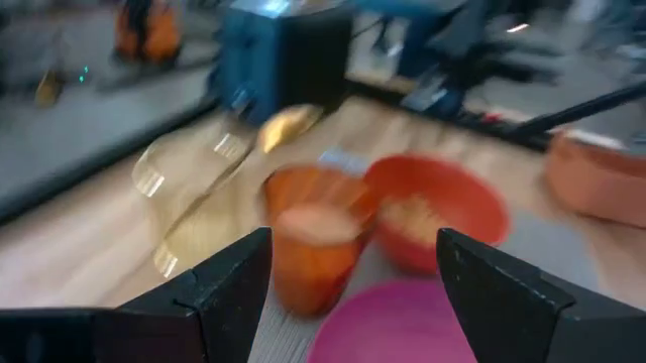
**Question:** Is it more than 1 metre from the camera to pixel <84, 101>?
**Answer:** Yes.

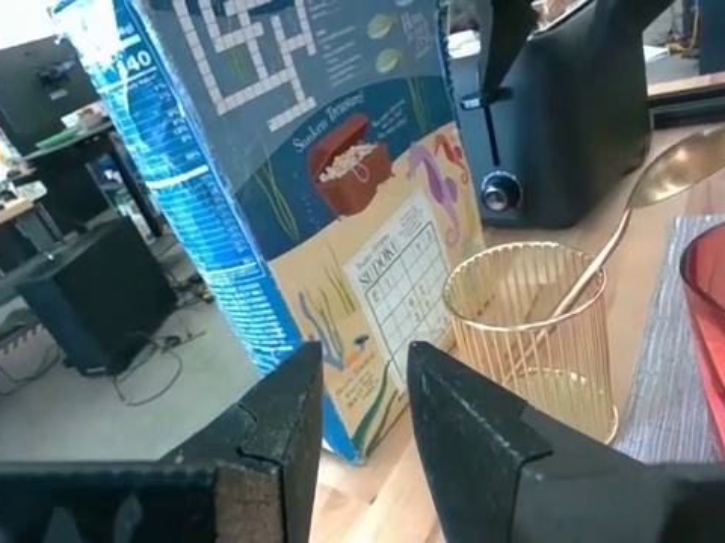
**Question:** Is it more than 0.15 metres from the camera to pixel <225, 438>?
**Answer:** No.

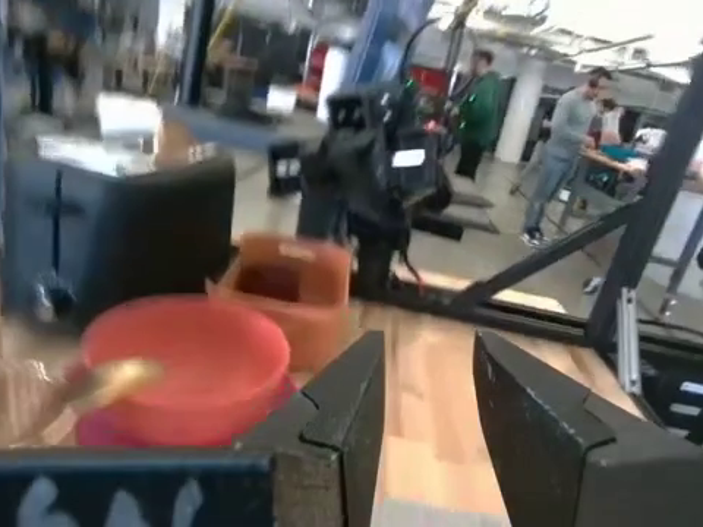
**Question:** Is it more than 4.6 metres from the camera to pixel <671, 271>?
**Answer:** No.

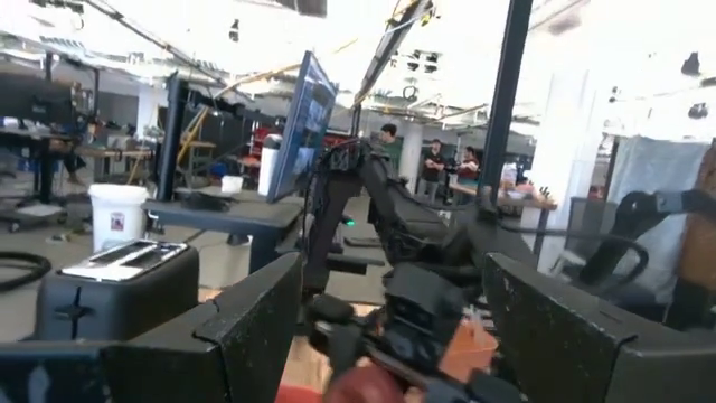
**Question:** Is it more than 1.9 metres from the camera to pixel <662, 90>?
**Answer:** Yes.

